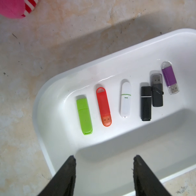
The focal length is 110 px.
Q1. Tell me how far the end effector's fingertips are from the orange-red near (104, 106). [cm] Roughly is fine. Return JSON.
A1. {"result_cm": 10}

